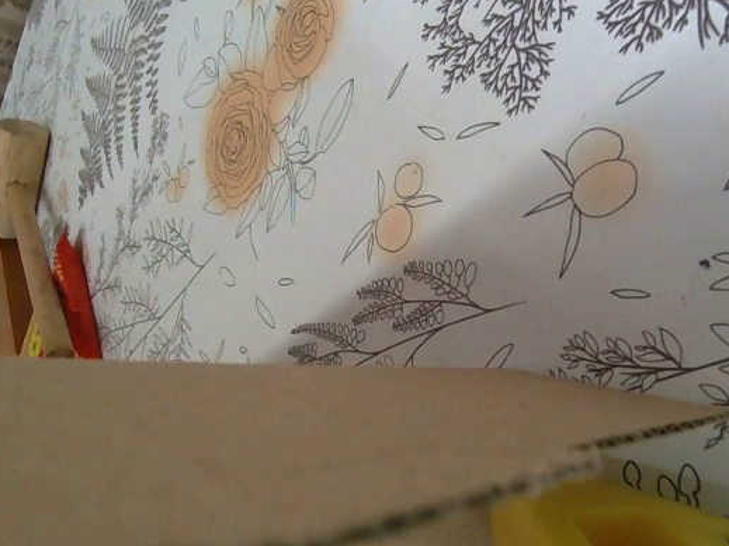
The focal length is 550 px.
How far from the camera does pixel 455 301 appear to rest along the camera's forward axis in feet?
0.361

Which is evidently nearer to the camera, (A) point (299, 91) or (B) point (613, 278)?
(B) point (613, 278)

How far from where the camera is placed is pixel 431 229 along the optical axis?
115 millimetres

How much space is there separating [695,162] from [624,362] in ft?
0.105

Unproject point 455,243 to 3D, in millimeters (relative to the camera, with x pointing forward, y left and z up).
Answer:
(111, -18, 6)

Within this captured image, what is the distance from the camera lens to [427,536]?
11.3 centimetres

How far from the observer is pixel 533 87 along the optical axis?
9.9 centimetres

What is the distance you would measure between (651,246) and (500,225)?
0.091 ft

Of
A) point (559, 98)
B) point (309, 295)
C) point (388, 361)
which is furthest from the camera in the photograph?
point (309, 295)

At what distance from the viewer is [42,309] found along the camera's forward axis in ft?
0.851

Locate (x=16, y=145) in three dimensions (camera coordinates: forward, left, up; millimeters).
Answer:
(325, 205, 75)

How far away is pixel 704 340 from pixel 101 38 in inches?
11.78

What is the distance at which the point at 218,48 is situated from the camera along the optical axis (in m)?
0.187

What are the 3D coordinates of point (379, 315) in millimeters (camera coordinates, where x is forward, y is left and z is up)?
(126, -4, -10)

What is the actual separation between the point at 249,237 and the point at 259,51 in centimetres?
5.7

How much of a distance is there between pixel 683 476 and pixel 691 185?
0.043 metres

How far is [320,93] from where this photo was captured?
144 millimetres

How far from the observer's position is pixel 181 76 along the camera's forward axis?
0.207 m

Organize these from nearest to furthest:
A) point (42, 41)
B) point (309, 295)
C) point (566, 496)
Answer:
point (566, 496), point (309, 295), point (42, 41)

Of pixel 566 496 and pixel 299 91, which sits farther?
pixel 299 91

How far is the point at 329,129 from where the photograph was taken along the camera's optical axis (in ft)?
0.464

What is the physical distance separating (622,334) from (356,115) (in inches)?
3.18

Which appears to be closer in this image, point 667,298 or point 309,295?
point 667,298
